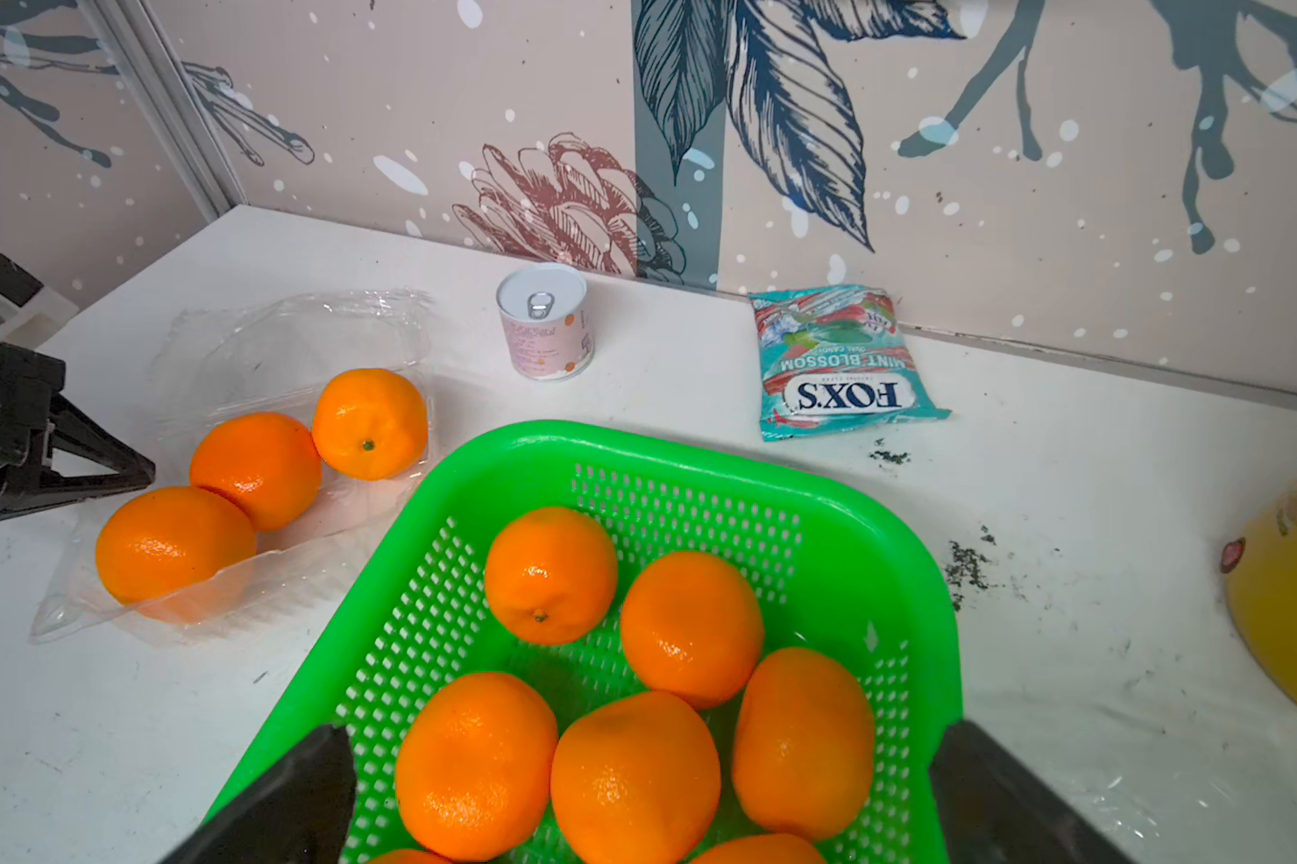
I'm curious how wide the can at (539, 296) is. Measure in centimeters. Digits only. 6.6
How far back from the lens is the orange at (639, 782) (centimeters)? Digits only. 24.4
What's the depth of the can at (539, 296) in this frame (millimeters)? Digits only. 482
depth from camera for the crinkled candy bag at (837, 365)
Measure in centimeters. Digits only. 45.8
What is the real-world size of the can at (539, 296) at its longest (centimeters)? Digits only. 9.3
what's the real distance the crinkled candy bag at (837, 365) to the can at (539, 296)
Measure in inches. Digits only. 9.6
